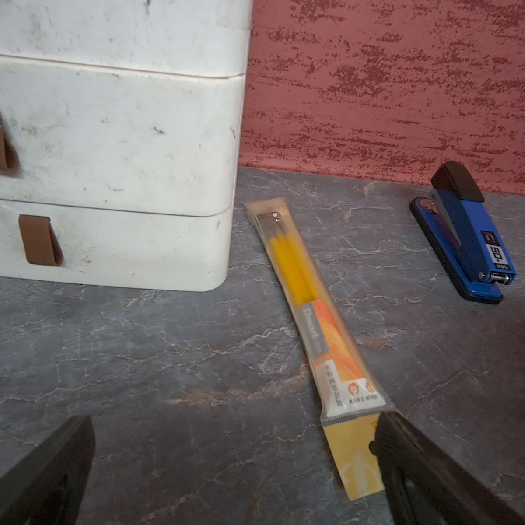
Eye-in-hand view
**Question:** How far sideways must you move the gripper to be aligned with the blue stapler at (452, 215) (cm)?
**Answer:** 22.6 centimeters to the right

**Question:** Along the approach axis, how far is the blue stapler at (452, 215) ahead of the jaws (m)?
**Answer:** Approx. 0.230 meters

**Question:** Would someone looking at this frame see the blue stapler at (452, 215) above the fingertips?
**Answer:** Yes

